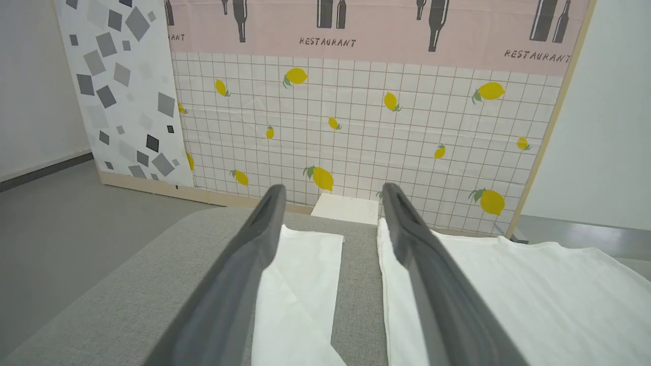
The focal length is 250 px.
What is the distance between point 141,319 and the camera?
0.802 feet

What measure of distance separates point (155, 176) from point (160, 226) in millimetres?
282

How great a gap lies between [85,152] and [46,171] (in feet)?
0.732

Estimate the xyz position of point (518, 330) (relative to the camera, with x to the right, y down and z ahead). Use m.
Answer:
(0.196, 0.158, 0.240)

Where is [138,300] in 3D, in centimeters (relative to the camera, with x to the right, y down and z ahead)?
(-20.4, 13.9, 26.6)

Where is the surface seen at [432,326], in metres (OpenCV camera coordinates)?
(0.032, 0.044, 0.071)

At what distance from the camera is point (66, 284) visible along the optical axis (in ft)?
2.372

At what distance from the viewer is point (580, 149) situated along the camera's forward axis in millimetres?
881

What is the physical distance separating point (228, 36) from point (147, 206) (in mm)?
835

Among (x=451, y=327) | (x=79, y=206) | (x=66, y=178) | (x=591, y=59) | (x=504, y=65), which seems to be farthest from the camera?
(x=66, y=178)

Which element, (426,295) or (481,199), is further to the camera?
(481,199)

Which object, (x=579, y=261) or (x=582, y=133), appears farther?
(x=582, y=133)

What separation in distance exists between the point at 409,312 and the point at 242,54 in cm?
87.8

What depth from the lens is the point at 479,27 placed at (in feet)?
2.212

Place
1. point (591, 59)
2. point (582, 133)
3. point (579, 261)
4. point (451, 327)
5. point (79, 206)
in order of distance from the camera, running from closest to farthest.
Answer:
1. point (451, 327)
2. point (579, 261)
3. point (591, 59)
4. point (582, 133)
5. point (79, 206)

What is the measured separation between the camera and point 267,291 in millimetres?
275

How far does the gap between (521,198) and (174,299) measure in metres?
0.995

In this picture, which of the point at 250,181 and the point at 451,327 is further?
the point at 250,181

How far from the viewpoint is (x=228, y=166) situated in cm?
103.3

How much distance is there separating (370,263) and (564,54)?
2.681 ft

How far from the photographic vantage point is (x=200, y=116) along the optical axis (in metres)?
0.966

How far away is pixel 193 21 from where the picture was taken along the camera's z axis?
828mm

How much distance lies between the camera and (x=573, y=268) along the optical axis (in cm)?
33.4
